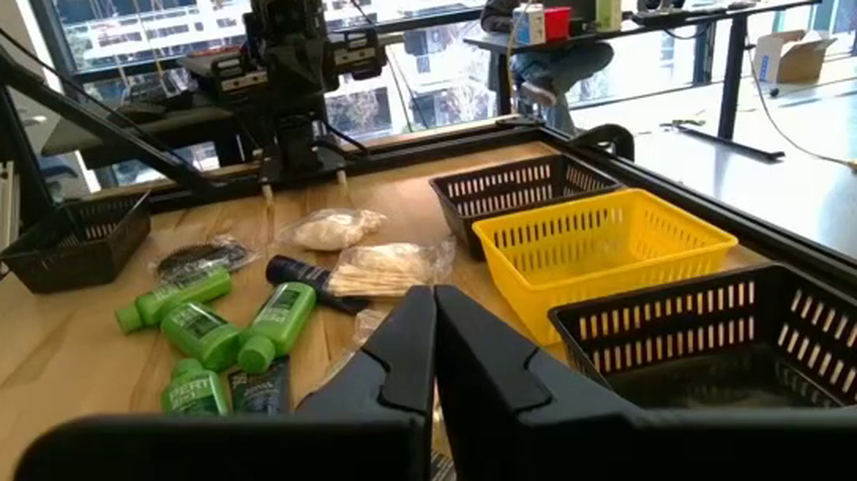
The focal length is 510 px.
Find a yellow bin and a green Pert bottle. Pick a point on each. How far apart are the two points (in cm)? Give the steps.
Yellow bin: pixel (606, 245), depth: about 43.8 cm
Green Pert bottle: pixel (196, 396), depth: about 31.1 cm
Difference across the image: about 31.7 cm
Depth difference = 43.8 - 31.1 = 12.7 cm
Distance = sqrt(difference across the image^2 + depth difference^2) = sqrt(31.7^2 + 12.7^2) = 34.1 cm
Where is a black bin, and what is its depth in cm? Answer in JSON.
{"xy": [73, 253], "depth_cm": 51.2}
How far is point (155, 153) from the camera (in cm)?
69.0
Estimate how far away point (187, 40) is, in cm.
339.4
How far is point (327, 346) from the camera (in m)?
0.382
